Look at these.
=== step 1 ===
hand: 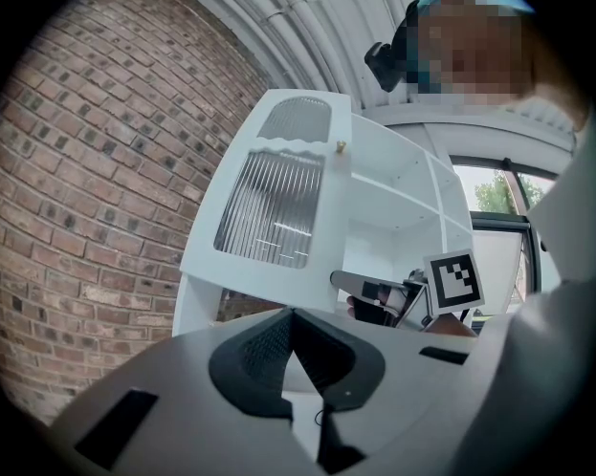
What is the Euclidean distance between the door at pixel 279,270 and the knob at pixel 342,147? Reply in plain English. The direct distance between the door at pixel 279,270 and the knob at pixel 342,147 works out to 31.1 cm.
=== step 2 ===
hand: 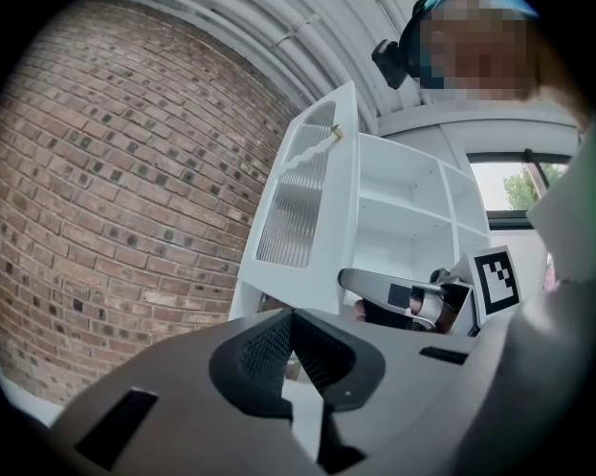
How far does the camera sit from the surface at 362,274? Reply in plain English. Along the camera's viewing axis, the surface at 362,274 is 14.1 cm out.
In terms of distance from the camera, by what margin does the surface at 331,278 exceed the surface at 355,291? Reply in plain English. The depth of the surface at 331,278 exceeds that of the surface at 355,291 by 3.6 cm.
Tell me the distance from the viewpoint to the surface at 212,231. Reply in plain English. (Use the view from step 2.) Judging by eye, the surface at 212,231 is 53.9 cm from the camera.
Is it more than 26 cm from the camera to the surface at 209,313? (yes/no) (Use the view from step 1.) Yes
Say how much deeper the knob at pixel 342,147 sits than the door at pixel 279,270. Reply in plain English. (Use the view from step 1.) The range offset of the knob at pixel 342,147 beyond the door at pixel 279,270 is 5.4 cm.
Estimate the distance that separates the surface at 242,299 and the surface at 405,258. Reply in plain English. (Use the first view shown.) The direct distance between the surface at 242,299 and the surface at 405,258 works out to 76.2 cm.
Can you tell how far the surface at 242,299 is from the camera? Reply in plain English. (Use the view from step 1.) The image puts the surface at 242,299 at a depth of 66.3 cm.
